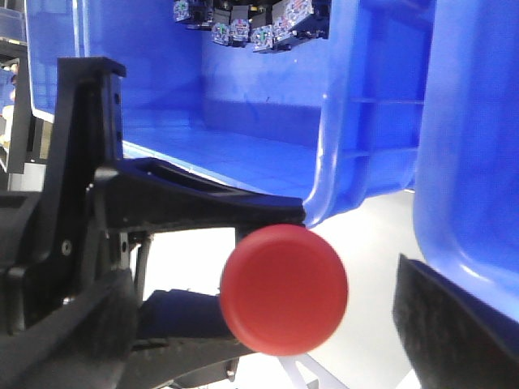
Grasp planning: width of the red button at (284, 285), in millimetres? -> About 37 millimetres.
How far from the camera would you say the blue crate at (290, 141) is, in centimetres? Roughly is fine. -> About 45 centimetres.
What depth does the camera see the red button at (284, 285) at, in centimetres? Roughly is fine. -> About 12 centimetres.
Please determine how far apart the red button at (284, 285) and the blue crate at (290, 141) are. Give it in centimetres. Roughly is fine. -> About 34 centimetres.
